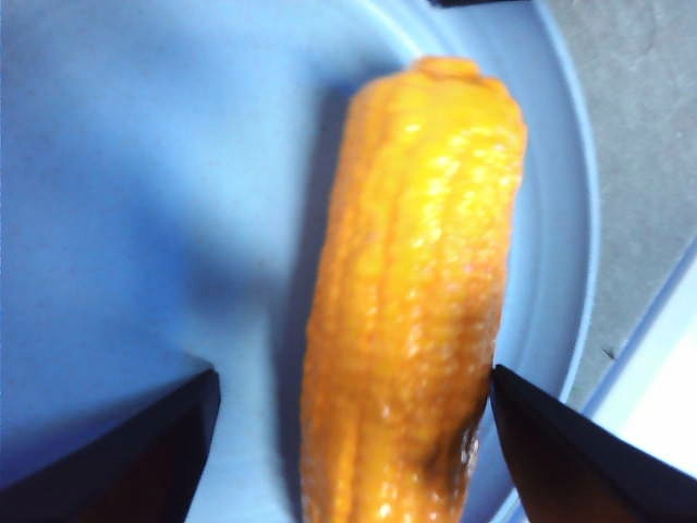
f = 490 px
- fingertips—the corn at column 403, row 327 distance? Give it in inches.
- 0.9 in
